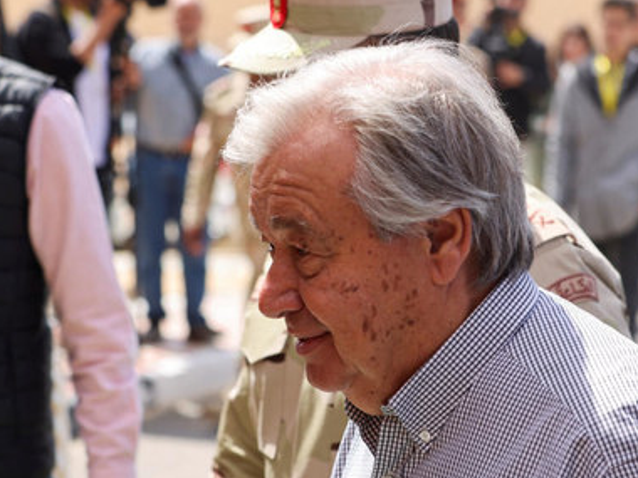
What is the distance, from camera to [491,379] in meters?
1.86

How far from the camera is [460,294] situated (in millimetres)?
1935

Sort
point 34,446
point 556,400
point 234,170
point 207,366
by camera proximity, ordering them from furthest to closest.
point 207,366 → point 34,446 → point 234,170 → point 556,400

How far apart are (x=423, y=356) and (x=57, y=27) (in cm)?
589

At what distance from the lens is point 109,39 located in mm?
8003

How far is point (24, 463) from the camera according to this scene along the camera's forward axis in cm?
298

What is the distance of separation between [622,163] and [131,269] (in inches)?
227

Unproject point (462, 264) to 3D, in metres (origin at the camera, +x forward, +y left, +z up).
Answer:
(1.93, -0.19, -0.03)

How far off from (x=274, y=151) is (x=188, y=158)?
7984 mm

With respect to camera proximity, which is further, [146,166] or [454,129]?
[146,166]

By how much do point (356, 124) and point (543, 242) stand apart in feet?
1.82

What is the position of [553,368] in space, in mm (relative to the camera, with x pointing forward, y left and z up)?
(1828, -300, -166)

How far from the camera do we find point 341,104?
1.92m

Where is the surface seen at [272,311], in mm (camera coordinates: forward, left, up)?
(1964, 63, -99)

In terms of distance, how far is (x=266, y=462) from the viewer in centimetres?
248

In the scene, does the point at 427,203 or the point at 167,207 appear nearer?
the point at 427,203

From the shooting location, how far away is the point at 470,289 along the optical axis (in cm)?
195

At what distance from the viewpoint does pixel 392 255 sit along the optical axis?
191 cm

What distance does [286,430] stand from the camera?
7.92 feet

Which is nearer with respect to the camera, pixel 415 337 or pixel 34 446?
pixel 415 337

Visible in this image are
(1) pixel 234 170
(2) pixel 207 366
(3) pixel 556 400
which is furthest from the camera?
(2) pixel 207 366

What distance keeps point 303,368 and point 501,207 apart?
2.00 ft

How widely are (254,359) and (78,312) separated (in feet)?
2.14
